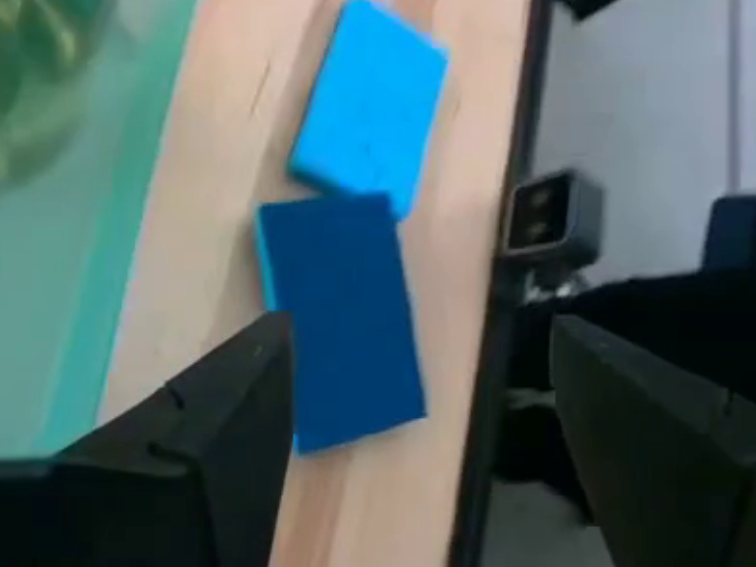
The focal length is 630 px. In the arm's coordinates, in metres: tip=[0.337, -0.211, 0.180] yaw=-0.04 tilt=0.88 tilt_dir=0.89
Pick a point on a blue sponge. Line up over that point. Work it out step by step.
Blue sponge: at (328, 245)
Going straight down, the gripper lands at: (135, 394)
Error right in the picture ≈ 0.073 m
Error up in the picture ≈ 0.069 m
Picture right, in the arm's axes = (cos(yaw), sin(yaw)) = (cos(-0.04), sin(-0.04)) = (0.999, -0.040)
Picture up, in the arm's axes = (-sin(yaw), cos(yaw)) = (0.040, 0.999)
Move = error right · picture right + error up · picture up = 0.073 · (0.999, -0.040) + 0.069 · (0.040, 0.999) = (0.076, 0.066) m
New position = tip + move = (0.337, -0.211) + (0.076, 0.066) = (0.413, -0.145) m
Distance to move = √(0.076² + 0.066²) = 0.101 m
Lined up before moving (within 0.02 m)? 0.101 ≥ 0.02, so no
